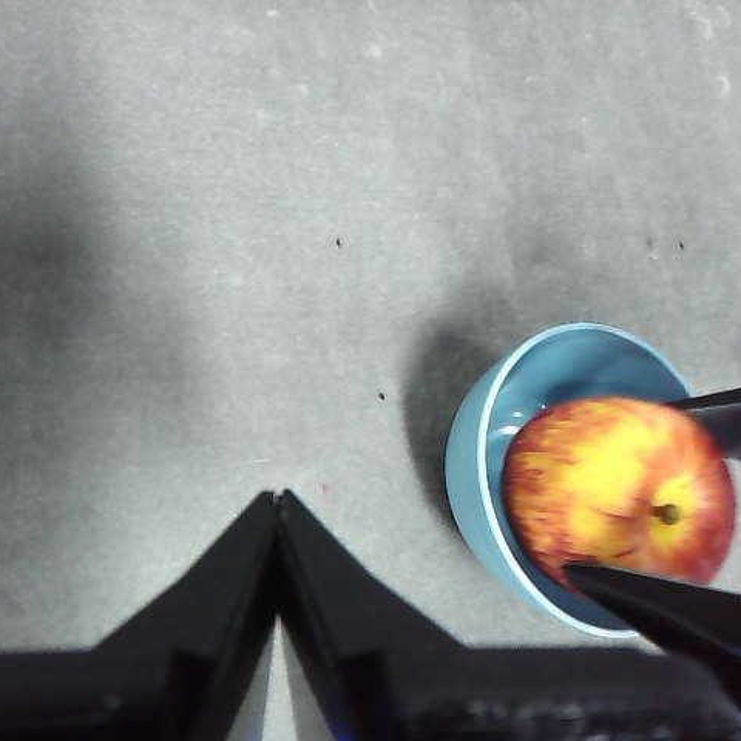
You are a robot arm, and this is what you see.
Tell me the along-axis distance from the gripper's tips to the apple.
=> Roughly 11.1 centimeters
What is the fingertip distance to the blue bowl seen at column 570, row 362?
=> Roughly 21.9 centimeters
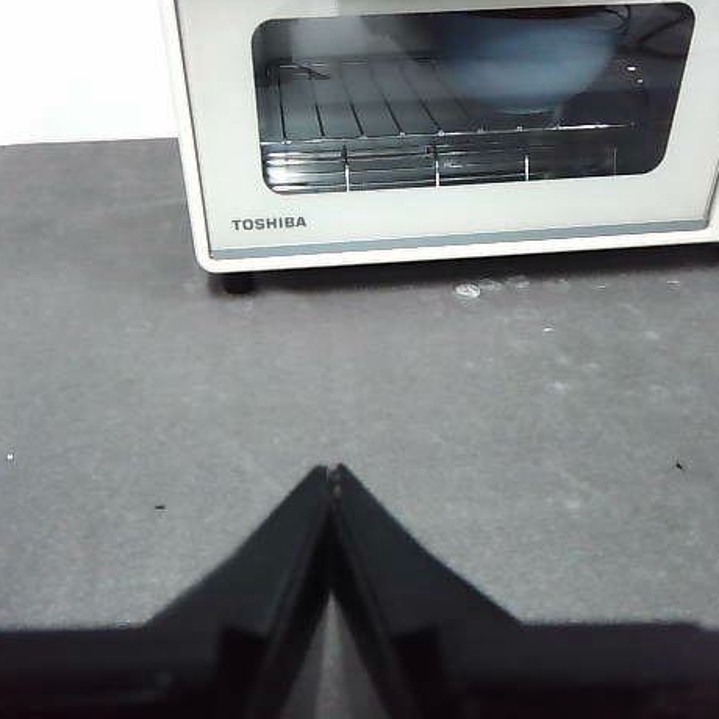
Tell me the along-axis distance from the gripper's tips to the cream-white boxy Toshiba toaster oven.
=> Roughly 28.9 centimeters
What is the fingertip distance to the blue bowl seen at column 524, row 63?
=> Roughly 30.9 centimeters
